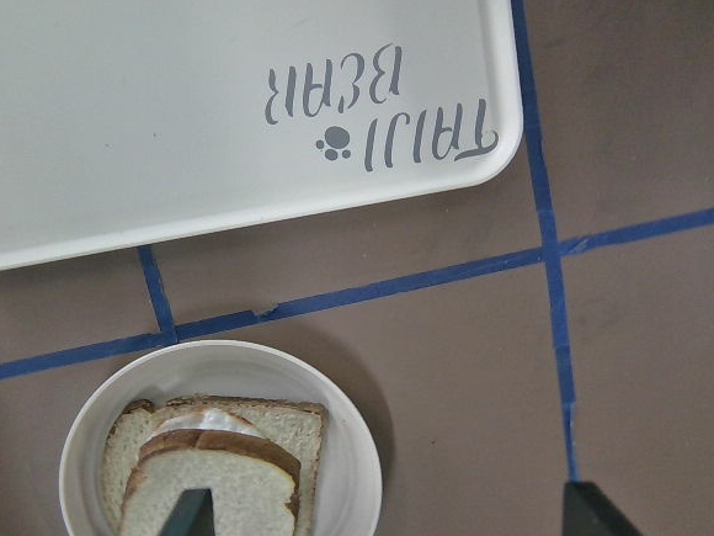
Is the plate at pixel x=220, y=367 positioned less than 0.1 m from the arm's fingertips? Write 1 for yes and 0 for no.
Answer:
0
